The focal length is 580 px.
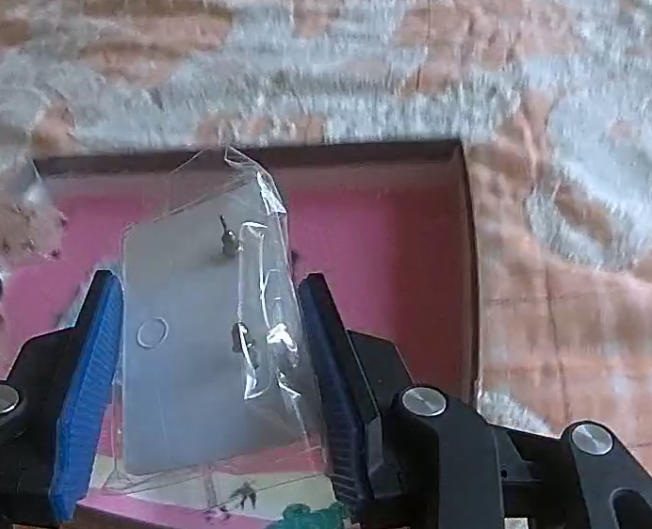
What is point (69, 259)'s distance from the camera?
1.145 ft

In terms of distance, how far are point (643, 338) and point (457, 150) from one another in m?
0.148

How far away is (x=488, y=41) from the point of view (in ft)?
1.485

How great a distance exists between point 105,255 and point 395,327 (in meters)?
0.185

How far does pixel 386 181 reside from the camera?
0.340m

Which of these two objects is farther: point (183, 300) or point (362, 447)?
point (183, 300)

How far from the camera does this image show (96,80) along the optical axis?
1.661 feet

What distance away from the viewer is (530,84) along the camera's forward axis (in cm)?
40.3

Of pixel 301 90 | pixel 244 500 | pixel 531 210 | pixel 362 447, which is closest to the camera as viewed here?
pixel 362 447

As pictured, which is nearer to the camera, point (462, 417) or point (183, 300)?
point (462, 417)

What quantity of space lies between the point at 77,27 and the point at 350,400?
655mm

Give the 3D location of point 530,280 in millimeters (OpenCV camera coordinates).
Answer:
(106, 12, 288)

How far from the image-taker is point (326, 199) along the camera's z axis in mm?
350

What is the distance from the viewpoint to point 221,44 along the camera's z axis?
51.3 cm

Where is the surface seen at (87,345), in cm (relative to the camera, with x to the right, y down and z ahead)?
(-4.0, 1.5, 9.3)

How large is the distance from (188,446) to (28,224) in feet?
0.565

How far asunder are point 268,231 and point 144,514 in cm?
16.5

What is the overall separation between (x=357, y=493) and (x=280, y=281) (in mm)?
63

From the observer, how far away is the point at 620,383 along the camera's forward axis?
239 mm

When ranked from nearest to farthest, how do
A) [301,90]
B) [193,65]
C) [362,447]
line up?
[362,447] < [301,90] < [193,65]

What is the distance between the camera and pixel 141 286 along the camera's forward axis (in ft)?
0.452

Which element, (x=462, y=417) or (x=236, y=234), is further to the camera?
(x=236, y=234)

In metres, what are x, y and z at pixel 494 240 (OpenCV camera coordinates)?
(0.093, -0.010, 0.310)
